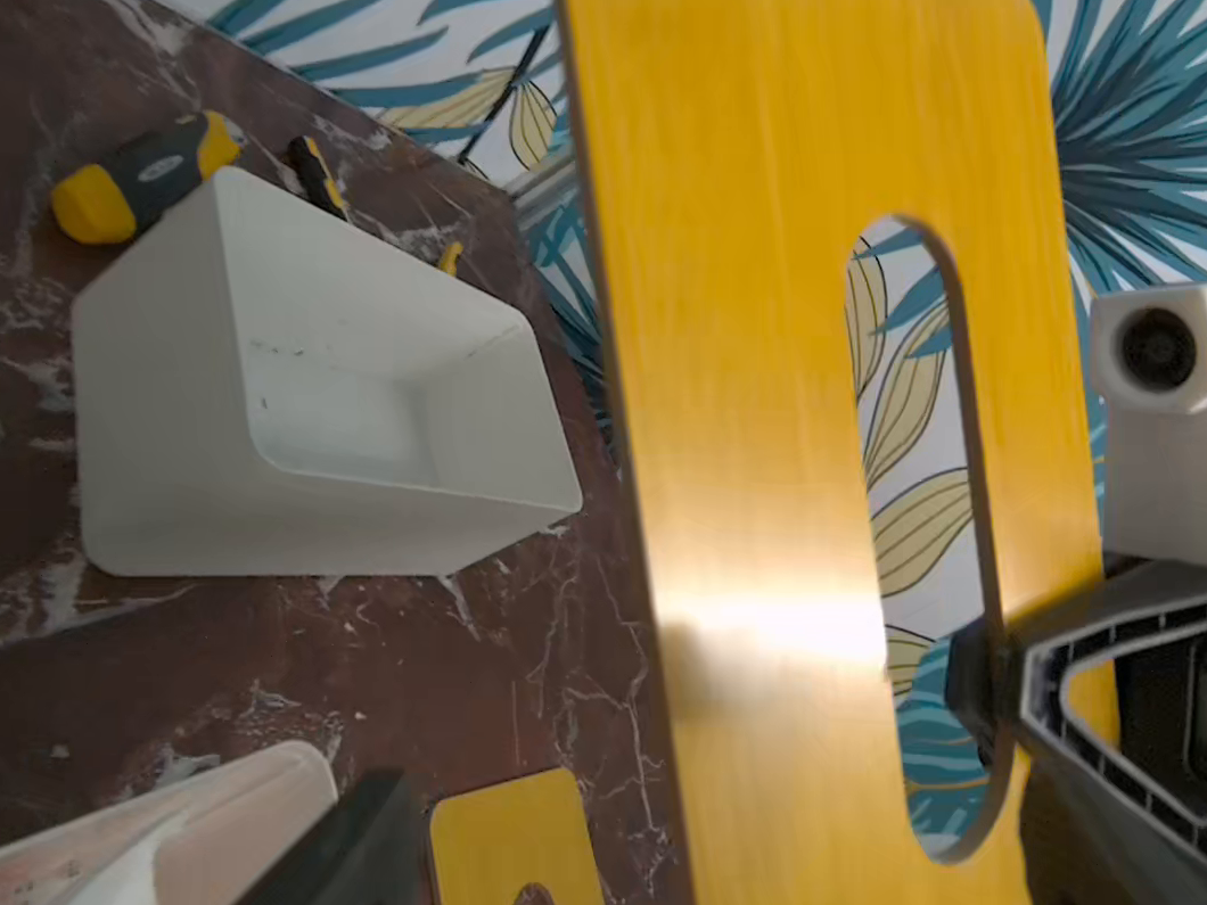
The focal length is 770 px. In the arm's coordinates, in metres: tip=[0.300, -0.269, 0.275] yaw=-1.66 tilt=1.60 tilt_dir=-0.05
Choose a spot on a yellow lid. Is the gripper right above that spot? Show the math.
Yellow lid: at (762, 627)
Where the gripper would land: below the picture
Error right in the picture ~ 0.000 m
Error up in the picture ~ 0.023 m
Picture right, in the arm's axes = (cos(yaw), sin(yaw)) = (cos(-1.66), sin(-1.66)) = (-0.089, -0.996)
Picture up, in the arm's axes = (-sin(yaw), cos(yaw)) = (0.996, -0.089)
Move = error right * picture right + error up * picture up = 0.000 * (-0.089, -0.996) + 0.023 * (0.996, -0.089) = (0.023, -0.002) m
Goal = tip + move = (0.300, -0.269) + (0.023, -0.002) = (0.323, -0.271) m
Distance to move = sqrt(0.023**2 + (-0.002)**2) = 0.023 m
Lined up (within 0.02 m)? 0.023 >= 0.02, so no
